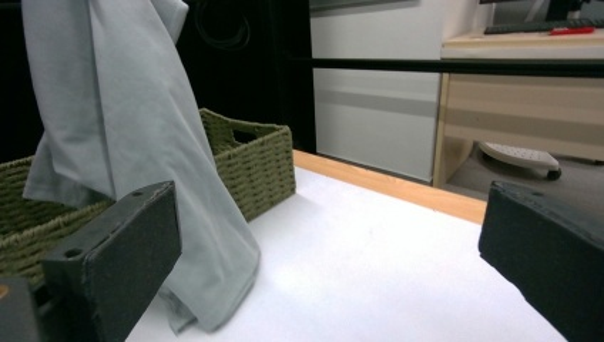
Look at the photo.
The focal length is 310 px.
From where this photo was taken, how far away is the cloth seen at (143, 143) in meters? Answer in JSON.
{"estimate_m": 0.289}
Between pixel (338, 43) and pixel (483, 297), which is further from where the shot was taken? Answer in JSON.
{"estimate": "pixel (338, 43)"}
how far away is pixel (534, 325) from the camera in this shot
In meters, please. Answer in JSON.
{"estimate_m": 0.277}
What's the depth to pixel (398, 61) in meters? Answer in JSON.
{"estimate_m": 1.158}
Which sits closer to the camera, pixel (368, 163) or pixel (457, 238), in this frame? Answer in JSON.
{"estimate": "pixel (457, 238)"}
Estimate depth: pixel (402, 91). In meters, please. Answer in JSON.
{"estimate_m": 1.503}
